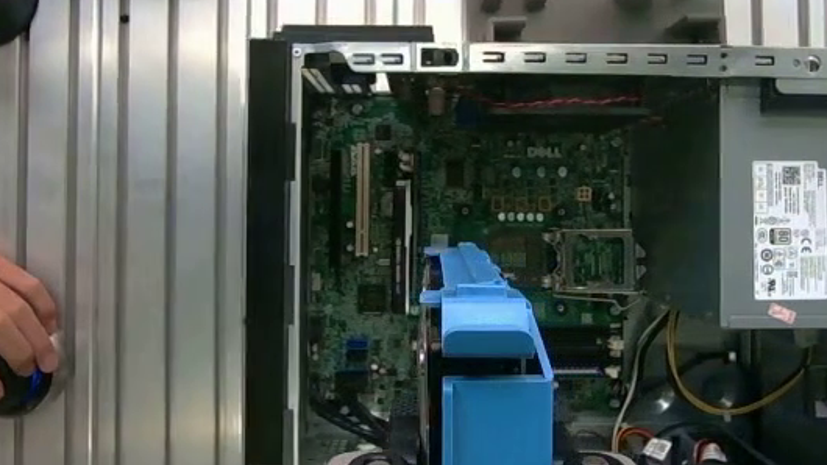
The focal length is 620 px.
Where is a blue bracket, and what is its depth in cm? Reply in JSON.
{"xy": [495, 415], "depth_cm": 11.5}
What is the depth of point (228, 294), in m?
0.495
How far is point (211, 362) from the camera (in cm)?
49.3
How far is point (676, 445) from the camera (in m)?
0.434
